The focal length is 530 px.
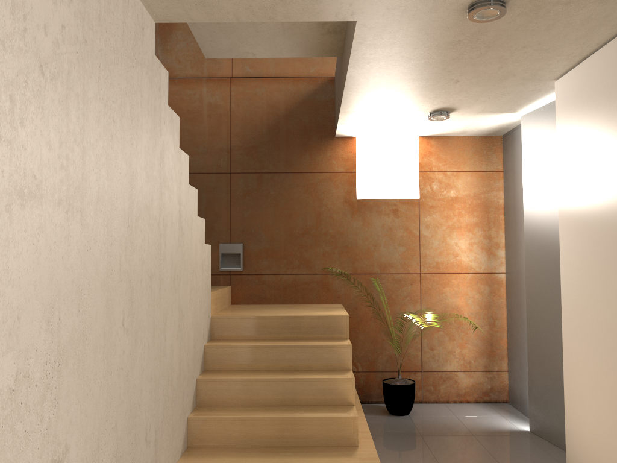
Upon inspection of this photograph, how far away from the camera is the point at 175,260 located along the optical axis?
3.02 metres

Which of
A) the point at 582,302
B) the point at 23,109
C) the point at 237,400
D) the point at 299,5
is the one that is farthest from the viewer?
the point at 237,400

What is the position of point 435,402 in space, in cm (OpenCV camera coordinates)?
(119, 160, 500)

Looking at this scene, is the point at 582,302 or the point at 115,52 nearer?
the point at 115,52

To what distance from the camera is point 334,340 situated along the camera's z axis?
3968mm

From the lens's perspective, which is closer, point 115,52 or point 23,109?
point 23,109

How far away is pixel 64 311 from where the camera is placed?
1664 mm

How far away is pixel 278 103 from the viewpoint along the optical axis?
5162 mm

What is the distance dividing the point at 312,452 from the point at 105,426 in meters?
1.54

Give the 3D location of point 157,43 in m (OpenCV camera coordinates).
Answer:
(-1.50, -1.86, 5.30)

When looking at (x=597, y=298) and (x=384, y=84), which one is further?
(x=384, y=84)

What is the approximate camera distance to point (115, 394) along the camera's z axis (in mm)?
2090

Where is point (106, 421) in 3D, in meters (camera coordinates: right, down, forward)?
(-0.76, 0.71, 2.00)

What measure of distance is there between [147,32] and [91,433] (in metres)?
1.78

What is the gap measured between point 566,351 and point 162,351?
247 centimetres

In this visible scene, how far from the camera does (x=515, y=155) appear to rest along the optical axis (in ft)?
15.7

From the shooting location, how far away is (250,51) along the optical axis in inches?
149

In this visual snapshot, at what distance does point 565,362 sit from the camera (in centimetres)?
340

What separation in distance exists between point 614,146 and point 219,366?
2.83 m

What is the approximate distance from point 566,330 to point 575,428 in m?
0.59

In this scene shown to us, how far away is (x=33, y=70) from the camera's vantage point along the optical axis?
1.49 m

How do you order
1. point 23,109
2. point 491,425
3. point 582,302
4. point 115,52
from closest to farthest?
point 23,109 < point 115,52 < point 582,302 < point 491,425

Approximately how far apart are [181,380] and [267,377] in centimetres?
65
